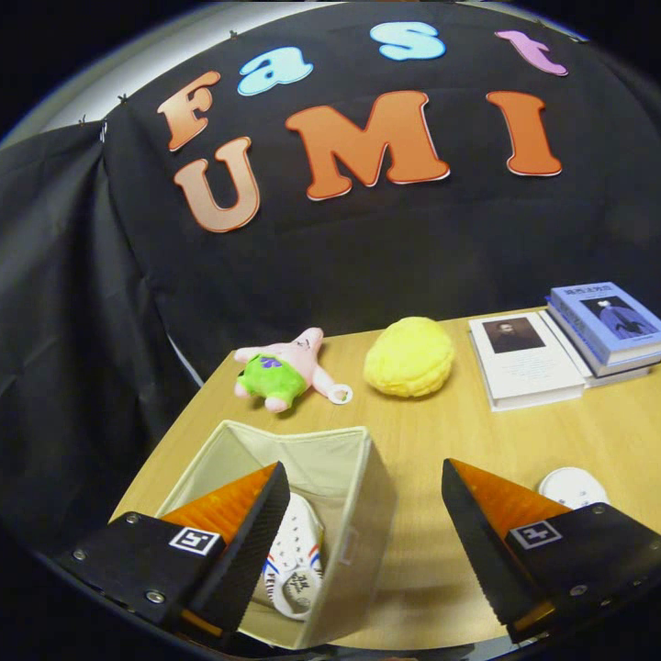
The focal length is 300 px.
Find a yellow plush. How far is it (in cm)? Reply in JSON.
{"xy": [410, 354], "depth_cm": 47.0}
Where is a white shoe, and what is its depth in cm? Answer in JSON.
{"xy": [569, 485], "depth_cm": 25.0}
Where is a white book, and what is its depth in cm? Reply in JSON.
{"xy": [532, 377], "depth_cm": 42.6}
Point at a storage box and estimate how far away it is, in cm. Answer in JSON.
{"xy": [337, 474], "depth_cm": 30.1}
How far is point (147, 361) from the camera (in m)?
0.835
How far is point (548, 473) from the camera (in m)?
0.301
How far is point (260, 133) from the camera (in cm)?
57.3
